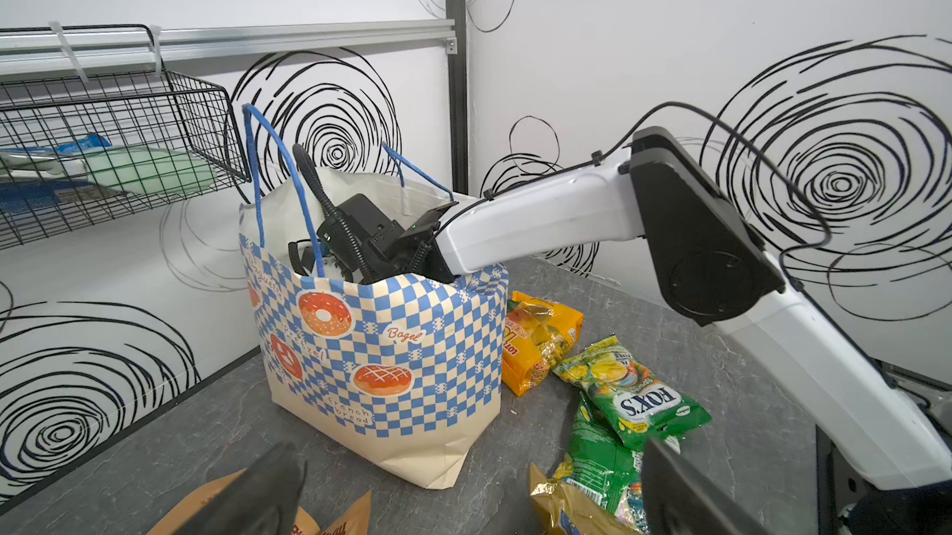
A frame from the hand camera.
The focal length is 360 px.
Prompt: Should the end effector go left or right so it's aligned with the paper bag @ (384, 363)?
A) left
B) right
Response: A

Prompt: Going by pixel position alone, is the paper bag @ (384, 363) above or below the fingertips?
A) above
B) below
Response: A

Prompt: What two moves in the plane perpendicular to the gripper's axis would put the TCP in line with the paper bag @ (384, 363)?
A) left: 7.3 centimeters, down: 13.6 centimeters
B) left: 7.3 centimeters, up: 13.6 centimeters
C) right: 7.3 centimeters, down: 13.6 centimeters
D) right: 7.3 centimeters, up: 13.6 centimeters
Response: A

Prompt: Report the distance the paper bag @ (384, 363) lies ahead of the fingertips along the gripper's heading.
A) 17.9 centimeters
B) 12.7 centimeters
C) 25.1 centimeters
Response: A

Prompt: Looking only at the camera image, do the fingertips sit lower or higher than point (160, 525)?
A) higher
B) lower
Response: A

